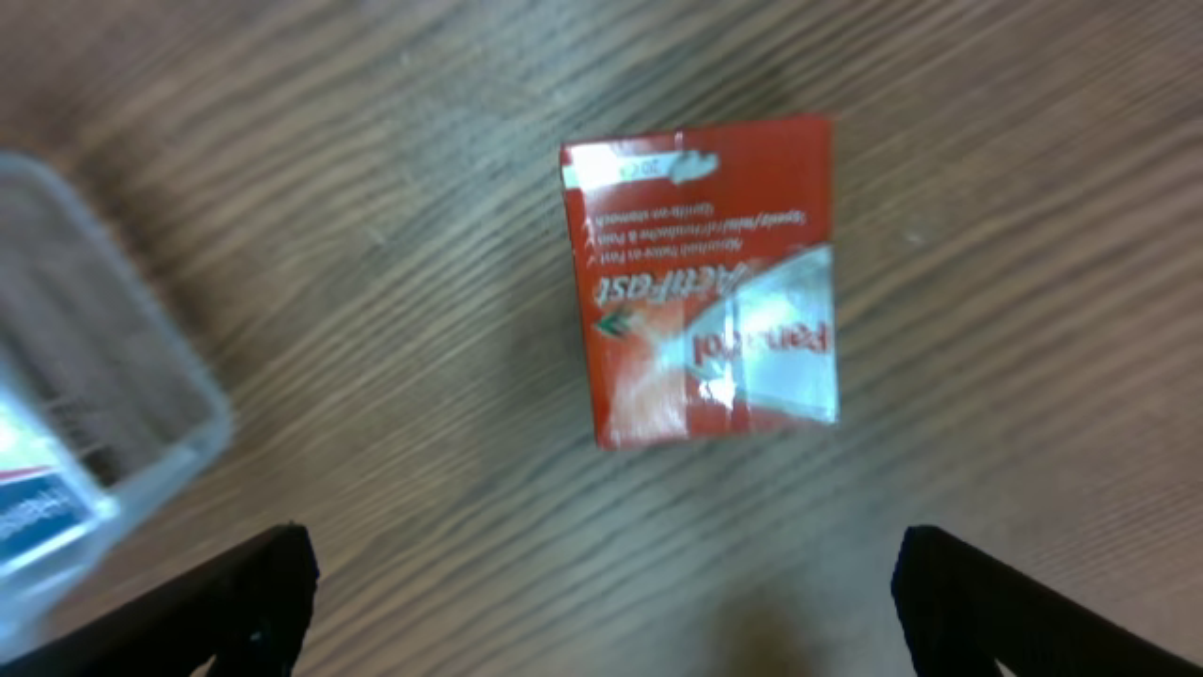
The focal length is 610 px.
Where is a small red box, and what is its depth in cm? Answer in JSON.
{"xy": [705, 283], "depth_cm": 16.3}
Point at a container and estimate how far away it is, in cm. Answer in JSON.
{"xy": [113, 407], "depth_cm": 17.2}
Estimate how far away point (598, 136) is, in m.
0.18
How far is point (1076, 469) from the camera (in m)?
0.21
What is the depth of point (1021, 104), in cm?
17.9
